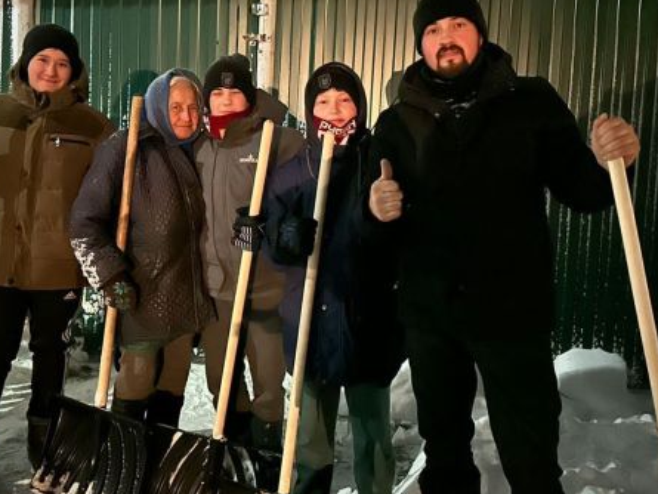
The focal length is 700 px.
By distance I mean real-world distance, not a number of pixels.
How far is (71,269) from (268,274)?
0.86 m

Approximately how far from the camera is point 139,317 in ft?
9.00

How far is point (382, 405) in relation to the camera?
7.85ft

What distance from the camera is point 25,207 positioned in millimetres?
2877

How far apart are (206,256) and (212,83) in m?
0.70

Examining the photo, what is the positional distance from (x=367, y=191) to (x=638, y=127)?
293 cm

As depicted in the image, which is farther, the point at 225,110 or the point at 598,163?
the point at 225,110

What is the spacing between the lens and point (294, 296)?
99.0 inches

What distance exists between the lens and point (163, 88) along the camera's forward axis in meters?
2.83

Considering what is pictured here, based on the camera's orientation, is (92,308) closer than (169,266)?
No

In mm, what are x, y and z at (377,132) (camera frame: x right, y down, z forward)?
(155, -368, 2213)

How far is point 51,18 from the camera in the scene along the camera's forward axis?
451 cm

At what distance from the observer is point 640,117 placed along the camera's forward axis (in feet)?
14.3

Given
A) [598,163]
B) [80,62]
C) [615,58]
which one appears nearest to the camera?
[598,163]

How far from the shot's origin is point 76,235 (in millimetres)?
2680

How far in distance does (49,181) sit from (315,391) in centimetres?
144

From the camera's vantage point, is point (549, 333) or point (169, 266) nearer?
point (549, 333)

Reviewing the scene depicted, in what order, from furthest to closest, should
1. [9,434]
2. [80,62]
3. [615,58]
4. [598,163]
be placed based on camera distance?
[615,58] > [9,434] > [80,62] > [598,163]

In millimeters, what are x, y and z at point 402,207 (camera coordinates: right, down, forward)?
(221, -120, 2099)

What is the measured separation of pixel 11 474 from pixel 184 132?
5.66ft

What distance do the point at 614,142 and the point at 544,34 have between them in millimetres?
2711

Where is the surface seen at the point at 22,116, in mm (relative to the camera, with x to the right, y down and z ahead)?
(-1318, -563, 2910)

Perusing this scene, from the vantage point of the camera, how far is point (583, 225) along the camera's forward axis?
449 cm
